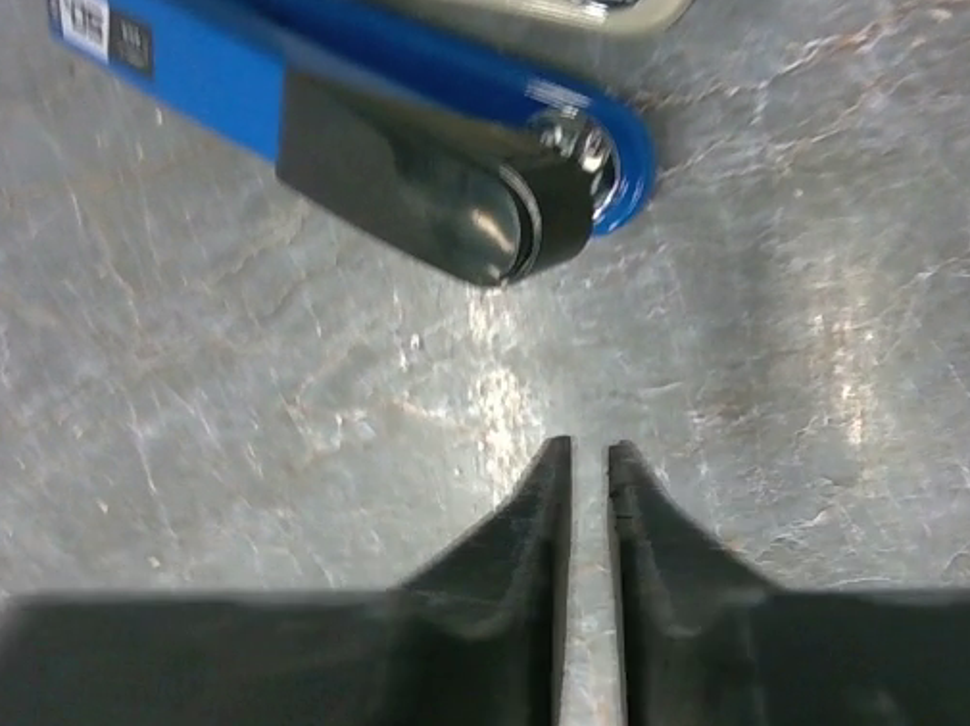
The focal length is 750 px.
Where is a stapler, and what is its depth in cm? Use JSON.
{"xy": [483, 162], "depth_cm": 14.0}
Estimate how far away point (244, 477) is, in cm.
24.4
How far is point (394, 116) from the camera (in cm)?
14.6
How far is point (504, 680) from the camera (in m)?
0.05
